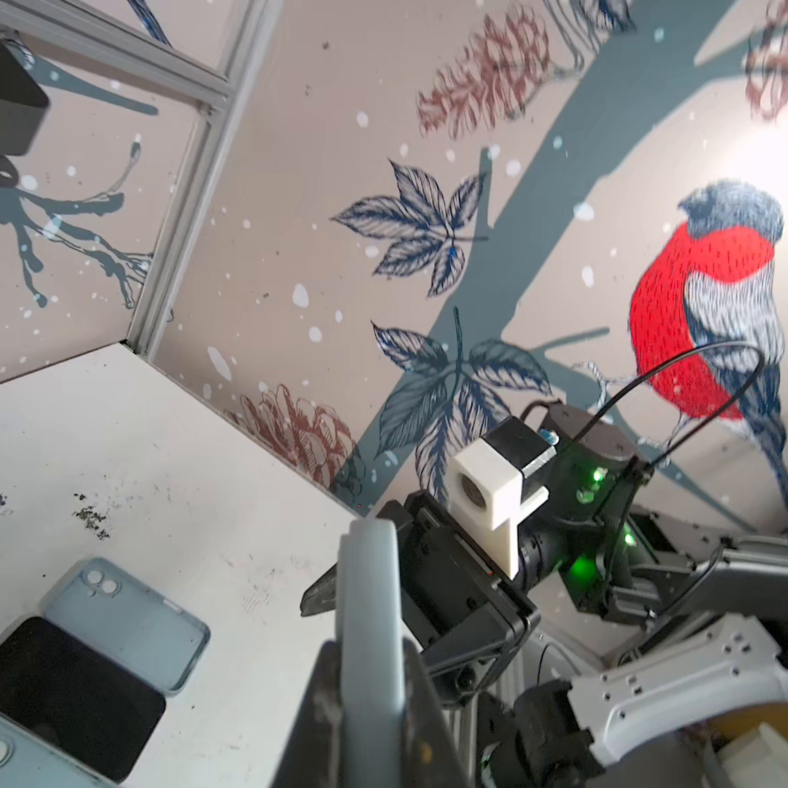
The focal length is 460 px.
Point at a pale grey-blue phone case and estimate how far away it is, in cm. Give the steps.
Position in the image: (106, 607)
Endpoints: (66, 582), (194, 665)
Apparent span = √((194 - 66)² + (665 - 582)²) = 153 px
True span ≈ 15.0 cm
Distance from the camera = focal length · true span / apparent span = 460 · 15.0 / 153 = 45.1 cm
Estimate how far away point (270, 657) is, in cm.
51.7
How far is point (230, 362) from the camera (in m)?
0.818
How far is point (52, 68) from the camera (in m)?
0.456
